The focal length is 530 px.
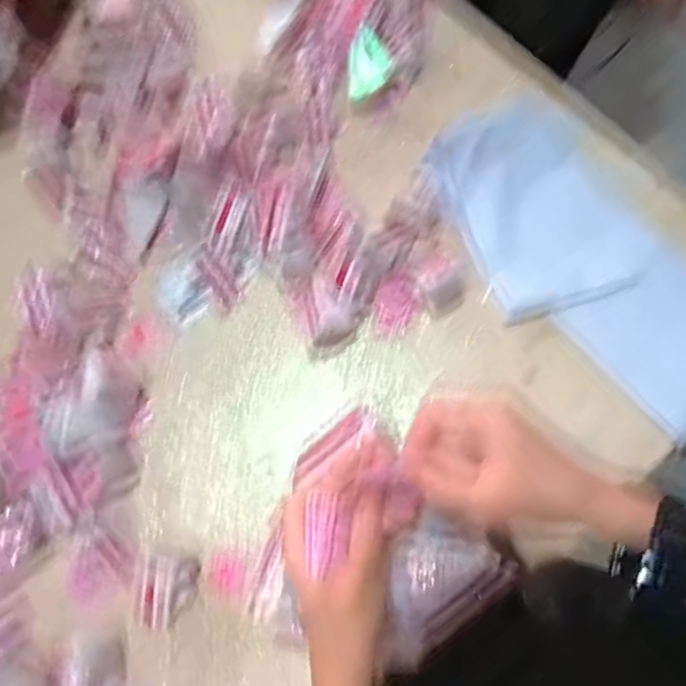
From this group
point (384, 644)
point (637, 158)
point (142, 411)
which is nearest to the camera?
point (384, 644)

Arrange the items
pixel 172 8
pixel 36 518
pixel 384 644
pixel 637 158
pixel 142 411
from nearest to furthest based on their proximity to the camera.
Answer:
1. pixel 384 644
2. pixel 36 518
3. pixel 142 411
4. pixel 637 158
5. pixel 172 8

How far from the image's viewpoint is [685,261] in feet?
2.552

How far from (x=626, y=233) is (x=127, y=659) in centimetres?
87.1

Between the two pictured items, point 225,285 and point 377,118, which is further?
point 377,118

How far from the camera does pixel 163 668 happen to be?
1.980 feet

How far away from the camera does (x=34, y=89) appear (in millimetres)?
811

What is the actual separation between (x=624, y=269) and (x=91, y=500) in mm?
786

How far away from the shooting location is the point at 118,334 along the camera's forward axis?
716mm

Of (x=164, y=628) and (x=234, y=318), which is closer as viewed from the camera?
(x=164, y=628)

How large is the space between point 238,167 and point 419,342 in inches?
14.04

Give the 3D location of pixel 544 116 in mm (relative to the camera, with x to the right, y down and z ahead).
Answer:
(312, -352, 819)

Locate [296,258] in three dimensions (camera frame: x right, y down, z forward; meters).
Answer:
(-0.063, -0.114, 0.713)

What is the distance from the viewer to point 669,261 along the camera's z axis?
785 millimetres

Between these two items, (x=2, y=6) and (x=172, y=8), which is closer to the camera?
(x=2, y=6)

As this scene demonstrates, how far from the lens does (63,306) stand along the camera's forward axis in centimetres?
70.8

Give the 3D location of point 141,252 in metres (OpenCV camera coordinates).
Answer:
(-0.297, -0.133, 0.777)

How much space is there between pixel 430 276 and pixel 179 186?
37.5 cm

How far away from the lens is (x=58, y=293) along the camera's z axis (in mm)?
715

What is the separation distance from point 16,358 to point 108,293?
140 mm

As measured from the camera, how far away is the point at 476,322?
734mm

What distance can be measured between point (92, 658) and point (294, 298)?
481 millimetres

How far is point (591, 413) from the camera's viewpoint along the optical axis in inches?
28.50
